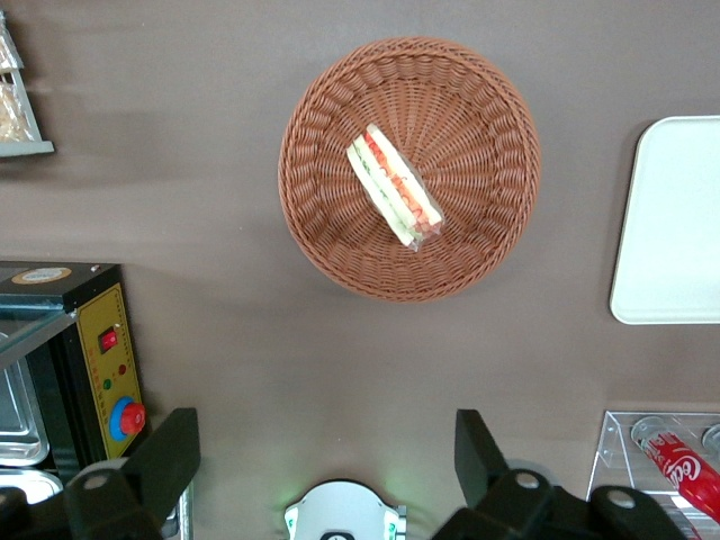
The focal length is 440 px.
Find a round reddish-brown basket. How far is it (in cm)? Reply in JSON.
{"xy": [326, 224], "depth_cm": 55.0}
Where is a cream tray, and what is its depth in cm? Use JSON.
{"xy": [675, 224], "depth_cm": 55.0}
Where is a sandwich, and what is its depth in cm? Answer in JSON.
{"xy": [393, 189], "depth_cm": 45.7}
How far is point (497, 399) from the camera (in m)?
0.646
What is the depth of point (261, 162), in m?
0.541
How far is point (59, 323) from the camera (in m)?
0.465
